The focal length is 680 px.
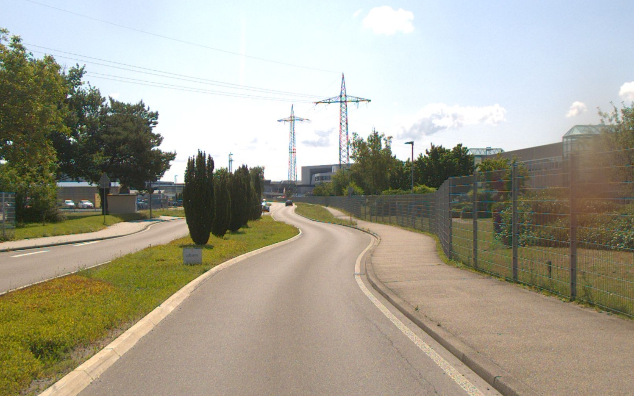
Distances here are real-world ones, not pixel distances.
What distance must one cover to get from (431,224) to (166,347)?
91.7 feet

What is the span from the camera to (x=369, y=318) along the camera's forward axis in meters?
9.56

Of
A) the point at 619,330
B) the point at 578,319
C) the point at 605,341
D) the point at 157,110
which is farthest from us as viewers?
the point at 157,110

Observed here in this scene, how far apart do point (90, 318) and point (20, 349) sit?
169 centimetres

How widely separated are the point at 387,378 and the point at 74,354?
125 inches

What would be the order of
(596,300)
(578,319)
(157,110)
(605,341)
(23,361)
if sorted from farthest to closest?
(157,110) > (596,300) > (578,319) > (605,341) > (23,361)

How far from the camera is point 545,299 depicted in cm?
1022

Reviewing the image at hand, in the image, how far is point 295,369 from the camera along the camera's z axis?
6.59 meters

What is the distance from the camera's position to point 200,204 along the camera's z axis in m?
24.4

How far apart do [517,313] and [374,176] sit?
65796 millimetres

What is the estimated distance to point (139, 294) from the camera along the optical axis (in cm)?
1178

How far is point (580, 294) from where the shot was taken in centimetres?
1036

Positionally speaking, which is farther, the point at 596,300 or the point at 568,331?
the point at 596,300

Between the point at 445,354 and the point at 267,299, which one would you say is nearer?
the point at 445,354

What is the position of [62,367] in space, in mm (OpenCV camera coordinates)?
(-2447, 1557, 6483)

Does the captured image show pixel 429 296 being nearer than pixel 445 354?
No

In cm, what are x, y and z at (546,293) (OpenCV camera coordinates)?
(359, 144, 1082)

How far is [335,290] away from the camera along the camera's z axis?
12.9m

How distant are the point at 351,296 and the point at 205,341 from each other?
4.64m

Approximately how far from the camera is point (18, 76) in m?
35.6

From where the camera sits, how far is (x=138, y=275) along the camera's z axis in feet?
47.7

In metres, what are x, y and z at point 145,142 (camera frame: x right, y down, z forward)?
(-15.11, -4.69, 59.72)

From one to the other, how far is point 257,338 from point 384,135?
223ft
